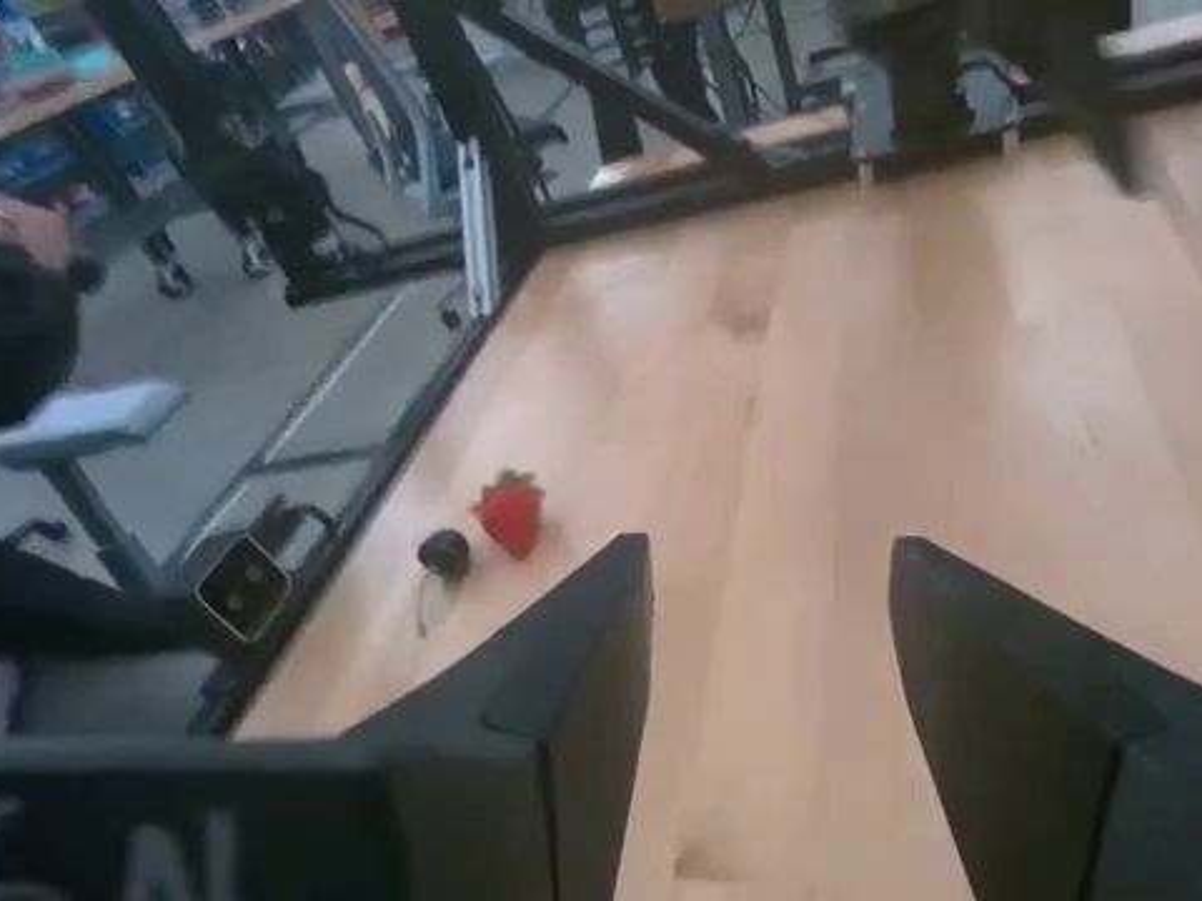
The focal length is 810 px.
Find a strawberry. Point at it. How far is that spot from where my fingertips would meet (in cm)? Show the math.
Where the fingertips would meet: pixel (779, 586), depth ≈ 10.9 cm
Strawberry: pixel (509, 504), depth ≈ 40.8 cm
Ahead = object depth - fingertip depth = 40.8 - 10.9 = 29.9 cm
Right of the fingertips ≈ -10.7 cm
Down from the fingertips ≈ 1.0 cm
Total distance = √(ahead² + right² + down²) = √(29.9² + (-10.7)² + 1.0²) = 31.8 cm
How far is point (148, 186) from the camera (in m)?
4.627
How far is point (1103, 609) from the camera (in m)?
0.290
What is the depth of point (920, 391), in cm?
41.9
